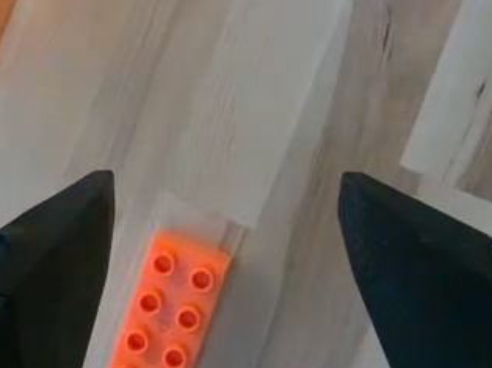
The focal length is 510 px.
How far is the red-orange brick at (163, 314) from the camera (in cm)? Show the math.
Real size ~ 3.2 cm
Edges: (130, 303), (207, 329)
Size in the image = sqrt((207 - 130)**2 + (329 - 303)**2) = 81 px
Distance = focal length * real size / size in the image = 510 * 3.2 / 81 = 20.1 cm
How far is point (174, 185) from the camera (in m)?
0.218
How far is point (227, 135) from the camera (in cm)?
21.6
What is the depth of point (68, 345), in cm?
7.7
